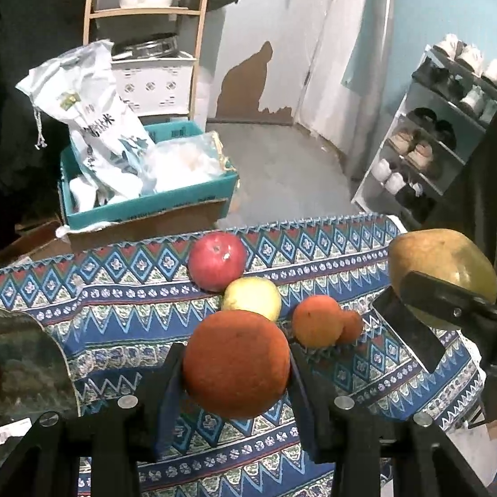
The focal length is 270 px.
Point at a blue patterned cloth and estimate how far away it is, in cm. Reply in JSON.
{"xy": [232, 488], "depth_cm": 21.5}
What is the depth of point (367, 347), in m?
0.356
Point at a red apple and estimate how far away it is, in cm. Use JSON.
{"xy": [217, 257], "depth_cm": 31.4}
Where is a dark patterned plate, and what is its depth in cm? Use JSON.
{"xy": [26, 357], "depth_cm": 24.9}
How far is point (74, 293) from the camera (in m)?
0.307
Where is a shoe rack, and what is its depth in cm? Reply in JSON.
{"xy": [435, 176], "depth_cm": 81.2}
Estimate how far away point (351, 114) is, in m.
1.331
